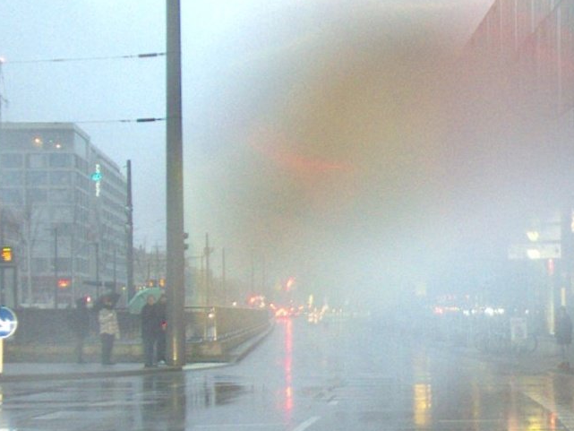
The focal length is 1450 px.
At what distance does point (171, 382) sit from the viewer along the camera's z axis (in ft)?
100.0

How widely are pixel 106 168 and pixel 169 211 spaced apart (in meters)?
5.91

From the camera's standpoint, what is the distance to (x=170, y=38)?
36570 millimetres

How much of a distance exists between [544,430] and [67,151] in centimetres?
2214

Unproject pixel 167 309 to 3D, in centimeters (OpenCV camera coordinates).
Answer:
(-310, 233, 3808)

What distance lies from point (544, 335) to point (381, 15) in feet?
37.0

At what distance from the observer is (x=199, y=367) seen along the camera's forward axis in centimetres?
3468

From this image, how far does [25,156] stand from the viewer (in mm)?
30225

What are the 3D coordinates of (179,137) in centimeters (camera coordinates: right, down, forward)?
(-264, -182, 3652)

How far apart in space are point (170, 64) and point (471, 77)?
44.7 feet

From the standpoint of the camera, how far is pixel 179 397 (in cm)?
3600

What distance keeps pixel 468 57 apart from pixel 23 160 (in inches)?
811

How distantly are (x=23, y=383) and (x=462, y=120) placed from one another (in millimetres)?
21209

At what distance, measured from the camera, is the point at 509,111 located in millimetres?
46885

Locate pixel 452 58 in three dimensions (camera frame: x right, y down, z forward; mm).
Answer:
(5390, -4870, 47007)

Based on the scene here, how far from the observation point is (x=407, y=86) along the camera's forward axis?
4719 centimetres

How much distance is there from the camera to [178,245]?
3632 cm

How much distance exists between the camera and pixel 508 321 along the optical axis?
4682cm
